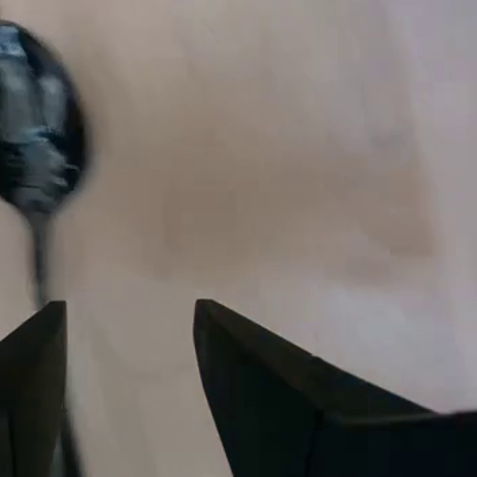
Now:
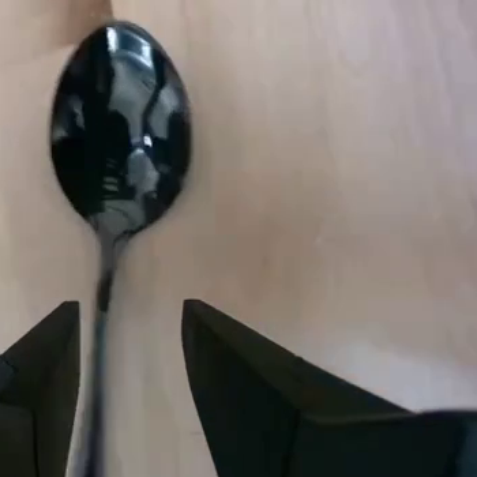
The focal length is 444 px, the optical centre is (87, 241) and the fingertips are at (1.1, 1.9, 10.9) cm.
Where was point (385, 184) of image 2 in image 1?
[256, 132]
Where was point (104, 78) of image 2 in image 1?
out of view
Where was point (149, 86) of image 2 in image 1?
[36, 78]
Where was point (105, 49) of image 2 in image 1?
out of view
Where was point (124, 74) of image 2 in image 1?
[10, 70]
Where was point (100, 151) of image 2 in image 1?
[6, 143]
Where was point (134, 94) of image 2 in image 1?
[23, 87]
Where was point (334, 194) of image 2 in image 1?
[217, 147]
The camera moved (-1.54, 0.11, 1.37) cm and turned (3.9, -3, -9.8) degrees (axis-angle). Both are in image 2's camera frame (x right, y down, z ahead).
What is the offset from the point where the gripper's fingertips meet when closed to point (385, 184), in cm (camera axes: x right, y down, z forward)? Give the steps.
Match in image 1: (256, 132)
Lens distortion: small
Corrected for the turn = (256, 132) rotated by (-3.9, 3, 9.8) degrees = (295, 194)
Shift in x = 295 - 385 = -90 px
Pixels from centre = 295 - 87 = 208 px
Depth = (focal length × move right - pixels from centre × move ahead) / shift = (444 × (-1.54) - 208 × 1.37) / (-90) = (-683.76 - 284.96) / (-90) = -968.72 / (-90) = 10.8 cm
Right of the camera = (x - centre x) × depth / focal length = (385 - 87) × 10.8 / 444 = 7.2 cm
Down from the camera = (y - centre y) × depth / focal length = (184 - 241) × 10.8 / 444 = -1.4 cm
From the fingertips = (right, down, depth) - fingertips = (7.2, -1.4, 10.8) - (1.1, 1.9, 10.9) = (6.1, -3.3, -0.1) cm
Would the fingertips close on that exact spot? no
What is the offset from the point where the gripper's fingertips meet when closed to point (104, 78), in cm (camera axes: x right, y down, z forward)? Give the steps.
Match in image 1: out of view, so can't triangulate
Estimated depth ≈ 11.2 cm
Right of the camera = (x - centre x) × depth / focal length = (104 - 87) × 11.2 / 444 = 0.4 cm
Down from the camera = (y - centre y) × depth / focal length = (78 - 241) × 11.2 / 444 = -4.1 cm
From the fingertips = (right, down, depth) - fingertips = (0.4, -4.1, 11.2) - (1.1, 1.9, 10.9) = (-0.7, -6.0, 0.3) cm
Would the fingertips close on that exact spot? no
